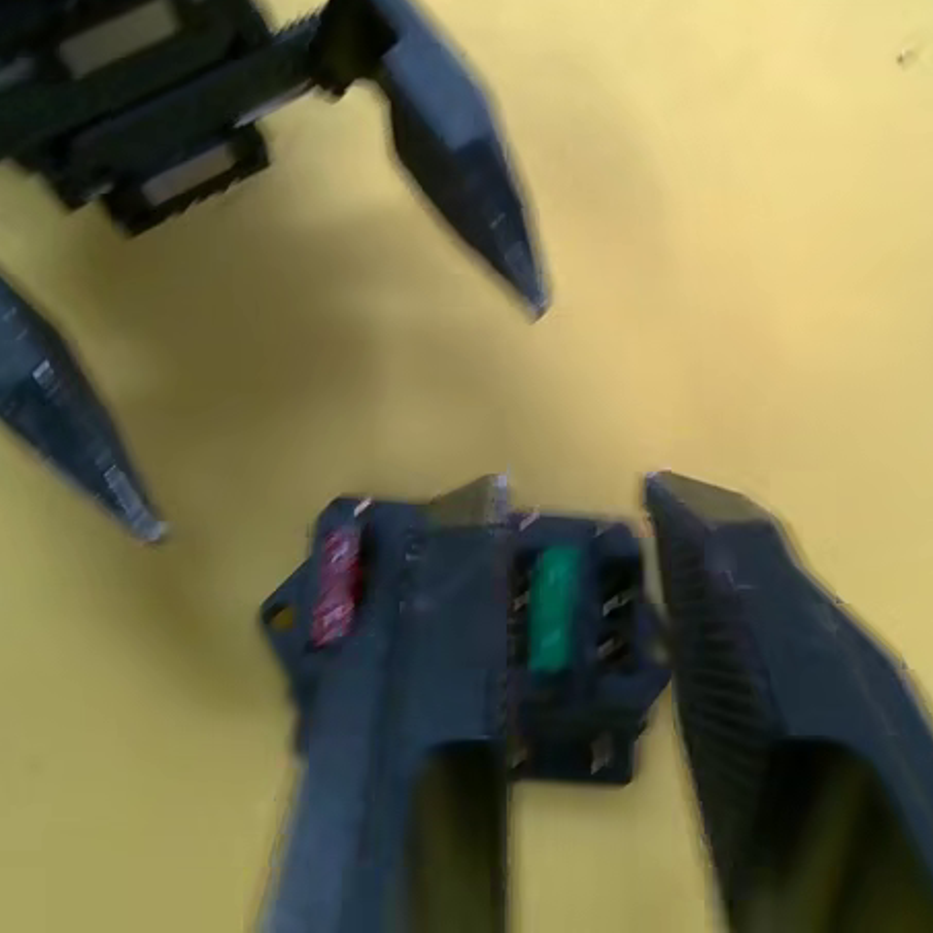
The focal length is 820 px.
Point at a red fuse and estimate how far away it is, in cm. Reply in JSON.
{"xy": [338, 563], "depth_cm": 14.0}
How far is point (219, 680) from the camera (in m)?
0.153
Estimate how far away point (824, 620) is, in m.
0.069
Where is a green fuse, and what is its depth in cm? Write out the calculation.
Pixel: (555, 588)
Opposite edges: (548, 672), (557, 549)
Size in pixels = √((557 − 548)² + (672 − 549)²) = 123 px
Actual size ≈ 2.1 cm
Depth = focal length × actual size / size in pixels = 820 × 2.1 / 123 = 14.0 cm
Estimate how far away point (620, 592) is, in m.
0.140
